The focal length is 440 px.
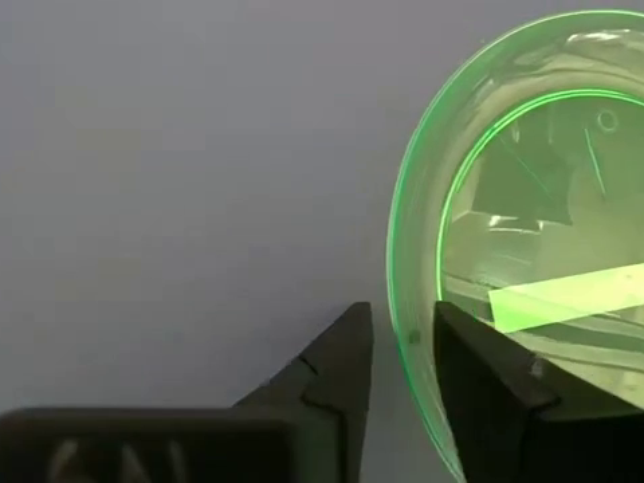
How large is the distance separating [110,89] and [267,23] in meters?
0.04

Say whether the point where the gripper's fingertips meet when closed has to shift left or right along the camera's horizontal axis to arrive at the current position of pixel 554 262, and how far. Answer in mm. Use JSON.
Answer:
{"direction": "right", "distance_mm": 44}

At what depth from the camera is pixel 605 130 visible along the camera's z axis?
0.397 ft

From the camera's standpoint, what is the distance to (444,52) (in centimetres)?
12.7

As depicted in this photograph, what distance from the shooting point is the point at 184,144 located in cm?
11.1

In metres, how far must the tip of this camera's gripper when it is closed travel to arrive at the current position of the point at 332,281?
0.02

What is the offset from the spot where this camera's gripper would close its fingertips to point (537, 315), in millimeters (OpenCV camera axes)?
(37, 0, 1)

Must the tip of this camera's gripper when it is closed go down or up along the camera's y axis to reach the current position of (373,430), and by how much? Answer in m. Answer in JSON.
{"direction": "down", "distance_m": 0.024}

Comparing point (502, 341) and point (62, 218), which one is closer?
point (502, 341)

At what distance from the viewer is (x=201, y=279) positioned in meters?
0.10

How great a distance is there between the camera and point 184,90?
0.372 feet

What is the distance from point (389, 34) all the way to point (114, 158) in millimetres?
82

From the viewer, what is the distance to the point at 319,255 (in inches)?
4.32

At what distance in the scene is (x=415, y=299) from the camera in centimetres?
10.6

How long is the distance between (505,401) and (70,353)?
0.292 ft

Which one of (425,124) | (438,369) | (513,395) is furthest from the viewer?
(425,124)

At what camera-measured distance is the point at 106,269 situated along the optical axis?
0.335 feet

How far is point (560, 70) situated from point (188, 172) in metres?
0.11

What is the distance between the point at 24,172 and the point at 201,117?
41 millimetres

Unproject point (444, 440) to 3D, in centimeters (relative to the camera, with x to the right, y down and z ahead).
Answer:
(2.9, 4.7, 10.1)

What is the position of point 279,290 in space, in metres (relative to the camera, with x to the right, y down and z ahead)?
(-0.010, 0.012, 0.107)

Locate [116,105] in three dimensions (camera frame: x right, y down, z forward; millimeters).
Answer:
(-50, -33, 110)

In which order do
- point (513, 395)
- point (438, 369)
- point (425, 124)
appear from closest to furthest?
point (513, 395), point (438, 369), point (425, 124)

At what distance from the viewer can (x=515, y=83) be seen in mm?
119

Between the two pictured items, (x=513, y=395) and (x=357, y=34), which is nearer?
(x=513, y=395)

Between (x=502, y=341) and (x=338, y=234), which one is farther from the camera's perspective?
(x=338, y=234)
